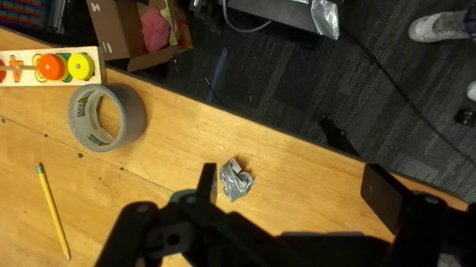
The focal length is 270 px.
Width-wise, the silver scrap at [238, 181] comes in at 48 mm.
